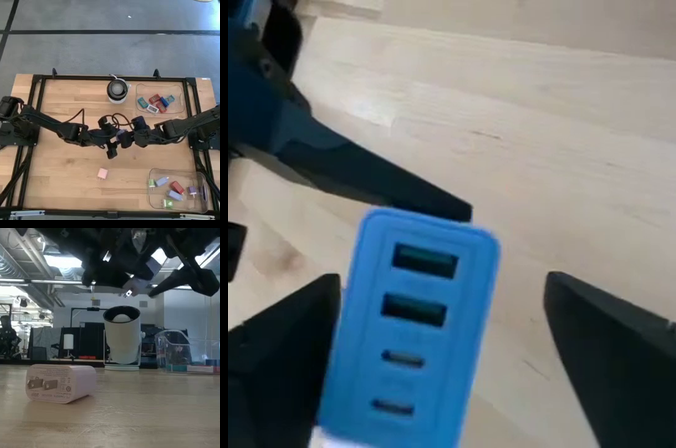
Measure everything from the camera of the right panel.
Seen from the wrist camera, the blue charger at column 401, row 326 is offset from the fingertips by 1.2 centimeters left.
